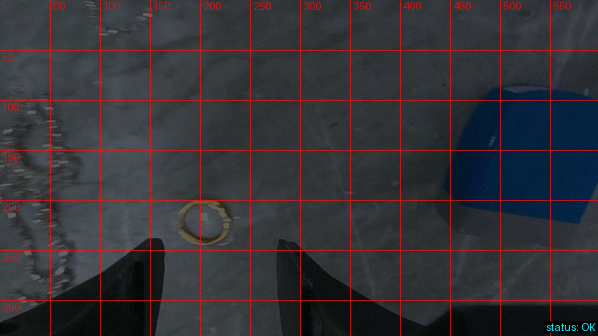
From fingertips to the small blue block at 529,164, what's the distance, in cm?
10.7 centimetres
